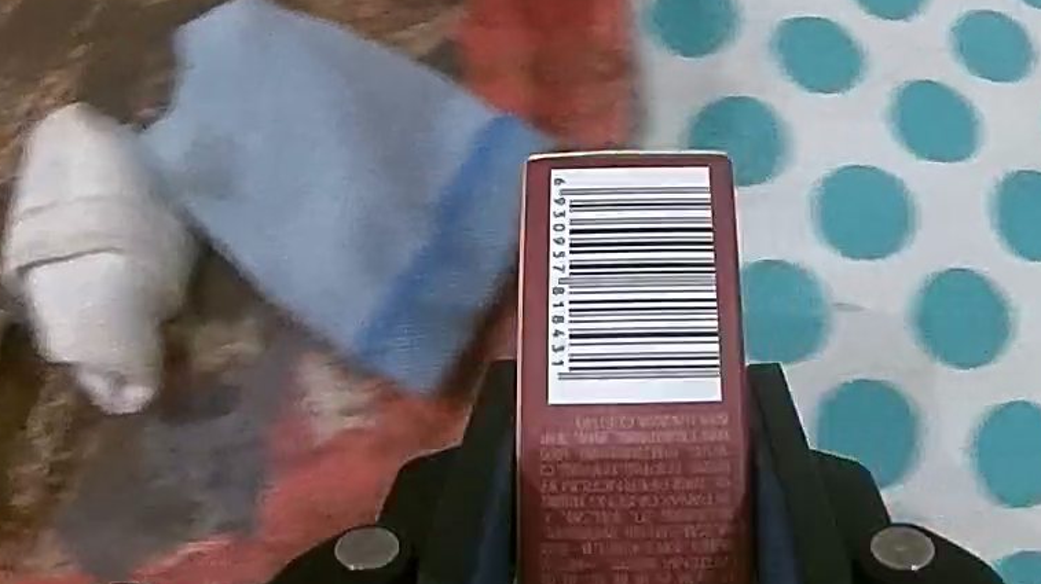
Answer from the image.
From this photo, how wide is the barcode at (636, 334)? No need to be exact.
2 centimetres.
how long the barcode at (636, 334) in real life
No need to be exact.
3 centimetres.
Give the depth of the barcode at (636, 334) relative to the camera. No need to be exact.
10 centimetres.
